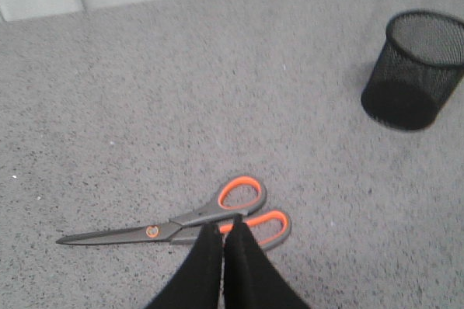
TCP approach distance the scissors at <180, 230>: 18.7 cm
